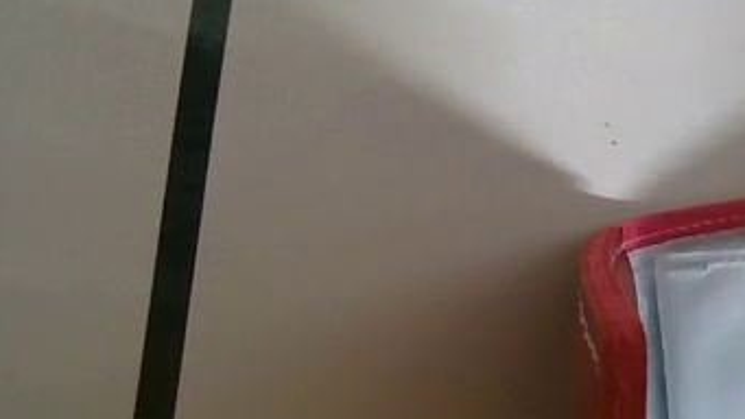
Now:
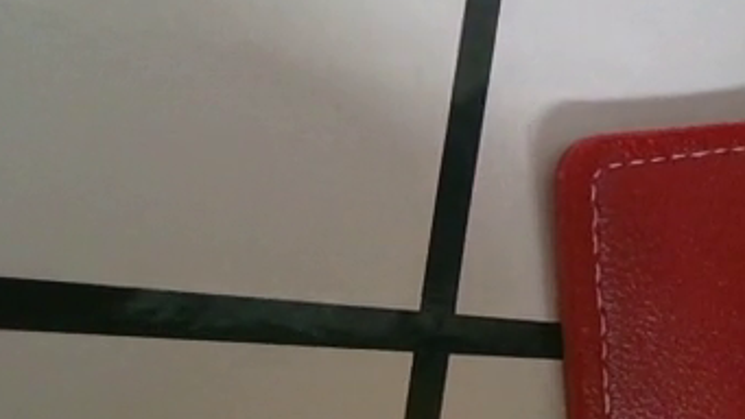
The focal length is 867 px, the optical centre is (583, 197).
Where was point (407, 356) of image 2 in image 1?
out of view
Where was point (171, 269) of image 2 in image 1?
out of view
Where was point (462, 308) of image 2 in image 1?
out of view
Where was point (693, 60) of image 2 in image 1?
[421, 254]
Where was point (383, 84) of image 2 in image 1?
[63, 343]
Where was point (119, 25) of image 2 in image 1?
out of view
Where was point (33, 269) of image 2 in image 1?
out of view
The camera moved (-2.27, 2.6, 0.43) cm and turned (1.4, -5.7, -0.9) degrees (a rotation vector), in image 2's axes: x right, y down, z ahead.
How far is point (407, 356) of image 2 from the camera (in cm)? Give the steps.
Match in image 1: out of view, so can't triangulate
Estimated depth ≈ 8.4 cm
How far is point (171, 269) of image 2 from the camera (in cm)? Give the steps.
Match in image 1: out of view, so can't triangulate
Estimated depth ≈ 7.1 cm
